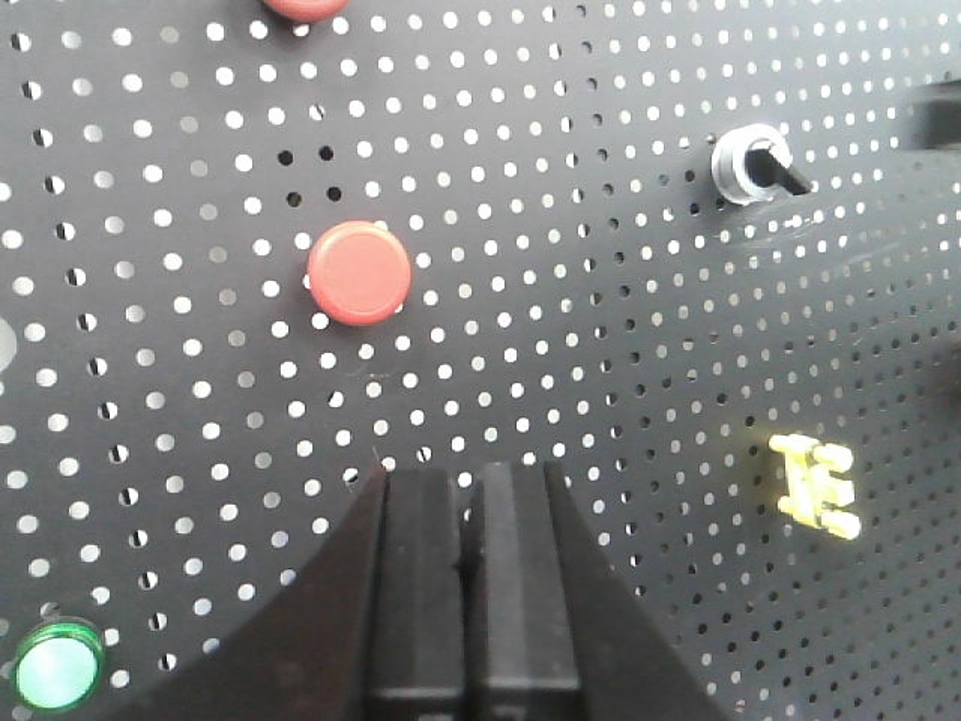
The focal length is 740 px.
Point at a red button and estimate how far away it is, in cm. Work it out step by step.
Pixel: (358, 271)
Edges: (307, 273), (412, 273)
Span in the image = 412 - 307 = 105 px
Real span ≈ 4.0 cm
Depth = focal length · real span / span in the image = 740 · 4.0 / 105 = 28.2 cm
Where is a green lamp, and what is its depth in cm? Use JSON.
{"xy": [59, 664], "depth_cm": 24.8}
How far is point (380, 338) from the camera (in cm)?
30.5
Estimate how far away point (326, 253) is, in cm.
27.2
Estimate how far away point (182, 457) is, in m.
0.276
